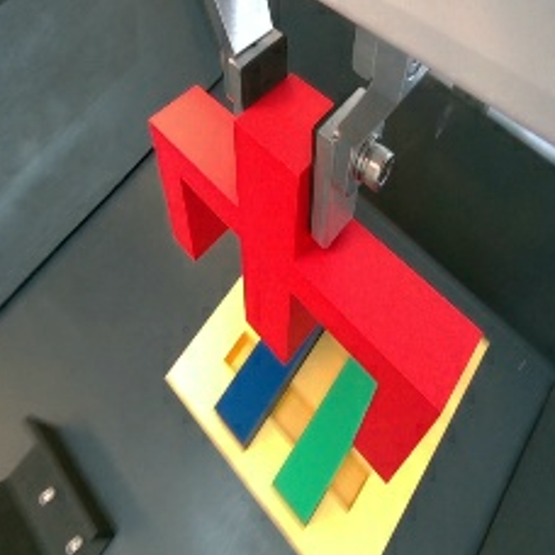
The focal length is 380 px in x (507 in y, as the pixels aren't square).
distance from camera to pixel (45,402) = 43.5 cm.
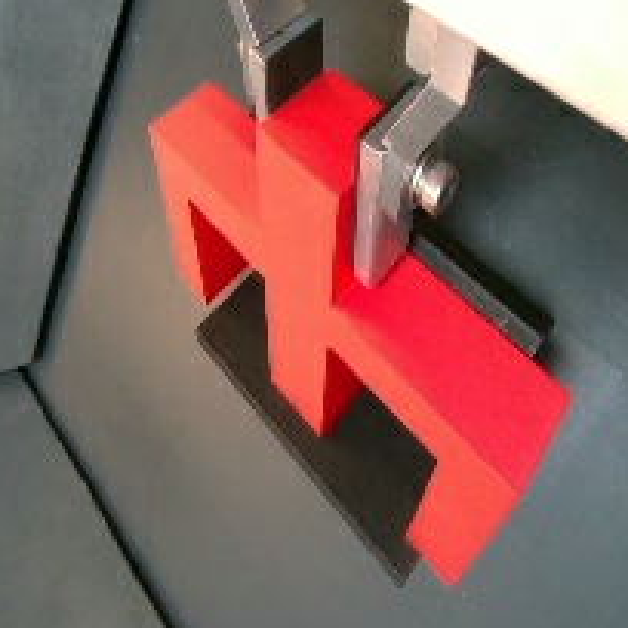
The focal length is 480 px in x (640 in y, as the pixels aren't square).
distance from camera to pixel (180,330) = 27.8 cm.
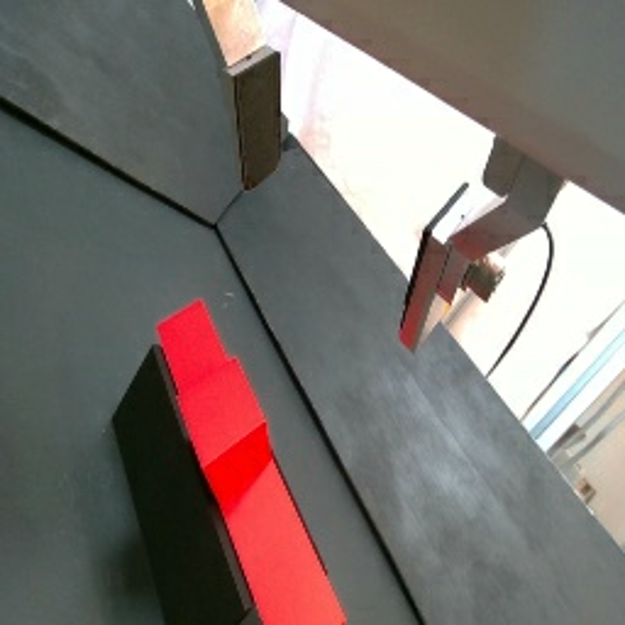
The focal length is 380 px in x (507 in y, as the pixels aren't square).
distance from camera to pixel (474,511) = 37.8 cm.
